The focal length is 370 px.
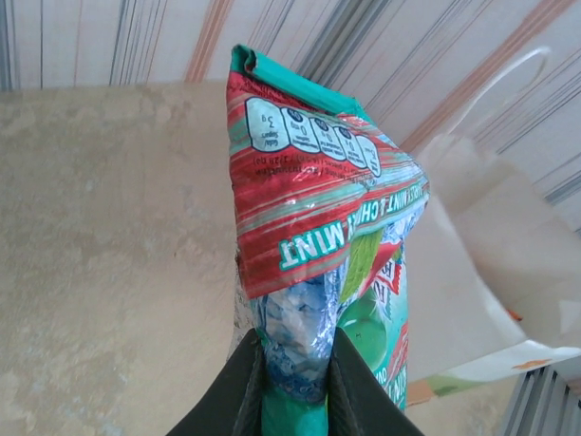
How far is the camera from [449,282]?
25.8 cm

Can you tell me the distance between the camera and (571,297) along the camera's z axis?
0.35 meters

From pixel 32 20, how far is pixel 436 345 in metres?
0.51

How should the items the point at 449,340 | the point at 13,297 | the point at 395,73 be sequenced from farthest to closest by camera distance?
the point at 395,73
the point at 13,297
the point at 449,340

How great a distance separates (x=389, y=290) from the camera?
12.6cm

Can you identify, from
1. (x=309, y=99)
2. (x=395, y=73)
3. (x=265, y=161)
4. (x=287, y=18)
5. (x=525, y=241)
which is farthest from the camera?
(x=395, y=73)

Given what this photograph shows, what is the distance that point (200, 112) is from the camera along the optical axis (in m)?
0.58

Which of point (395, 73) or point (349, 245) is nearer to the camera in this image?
point (349, 245)

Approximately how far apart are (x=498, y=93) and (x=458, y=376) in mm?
501

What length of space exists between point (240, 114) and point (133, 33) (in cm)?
49.4

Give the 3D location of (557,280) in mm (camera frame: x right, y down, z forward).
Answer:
(267, 62, 365)

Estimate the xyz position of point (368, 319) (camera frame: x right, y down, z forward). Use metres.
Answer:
(0.025, 0.032, 0.116)

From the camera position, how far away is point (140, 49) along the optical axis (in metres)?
0.51

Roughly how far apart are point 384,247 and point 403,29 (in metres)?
0.69

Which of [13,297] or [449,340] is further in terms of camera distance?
[13,297]

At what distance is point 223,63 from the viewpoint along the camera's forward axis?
631 millimetres

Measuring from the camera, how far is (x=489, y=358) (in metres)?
0.26

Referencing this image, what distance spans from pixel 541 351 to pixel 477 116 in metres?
0.49

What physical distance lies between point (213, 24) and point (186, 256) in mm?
354

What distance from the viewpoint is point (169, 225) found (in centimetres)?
44.3

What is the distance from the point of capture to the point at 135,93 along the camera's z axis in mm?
536

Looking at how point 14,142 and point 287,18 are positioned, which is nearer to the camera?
point 14,142

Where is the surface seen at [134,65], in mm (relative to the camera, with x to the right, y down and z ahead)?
(-222, -217, 521)
